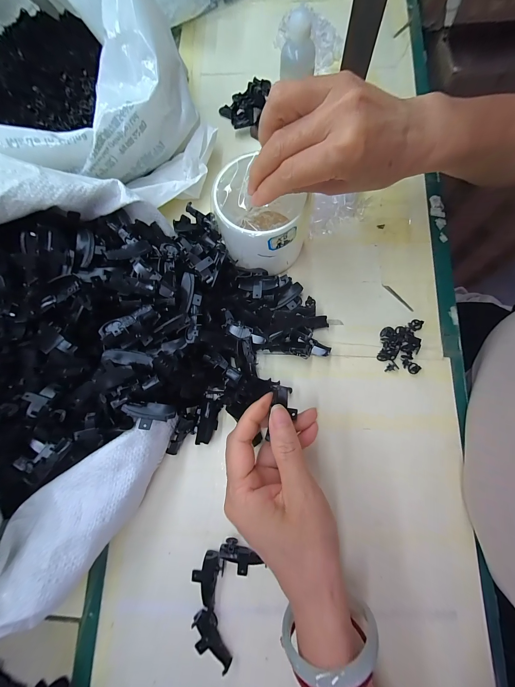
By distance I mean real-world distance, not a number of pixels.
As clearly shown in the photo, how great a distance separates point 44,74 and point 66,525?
47.8 centimetres

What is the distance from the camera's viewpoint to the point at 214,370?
0.217 m

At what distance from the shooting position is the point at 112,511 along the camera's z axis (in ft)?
0.629

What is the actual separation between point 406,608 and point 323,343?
22.8cm

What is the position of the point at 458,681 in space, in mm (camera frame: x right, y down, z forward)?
(155, 261, 191)

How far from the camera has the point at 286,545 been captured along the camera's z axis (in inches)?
5.73

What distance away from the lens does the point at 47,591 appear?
0.545 ft

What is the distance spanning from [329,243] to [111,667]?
43.7cm

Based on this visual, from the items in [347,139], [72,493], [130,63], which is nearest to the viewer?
[347,139]

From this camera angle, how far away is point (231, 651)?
0.204m

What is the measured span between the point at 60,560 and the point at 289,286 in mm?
283

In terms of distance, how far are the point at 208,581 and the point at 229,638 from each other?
4.8cm

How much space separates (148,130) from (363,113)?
20.7 cm

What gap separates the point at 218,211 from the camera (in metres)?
0.211

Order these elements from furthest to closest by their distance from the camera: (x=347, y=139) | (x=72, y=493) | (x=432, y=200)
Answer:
(x=432, y=200) → (x=72, y=493) → (x=347, y=139)

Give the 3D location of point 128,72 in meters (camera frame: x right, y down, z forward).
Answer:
(-0.116, -0.244, 0.222)

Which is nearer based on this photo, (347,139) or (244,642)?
(347,139)

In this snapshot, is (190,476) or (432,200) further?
(432,200)

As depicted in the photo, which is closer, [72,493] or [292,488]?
[292,488]

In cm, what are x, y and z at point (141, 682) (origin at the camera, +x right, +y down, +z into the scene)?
(-9.4, 27.6, 20.1)

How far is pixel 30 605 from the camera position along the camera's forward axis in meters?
0.162

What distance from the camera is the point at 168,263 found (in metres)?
0.232

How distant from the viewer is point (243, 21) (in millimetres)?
354
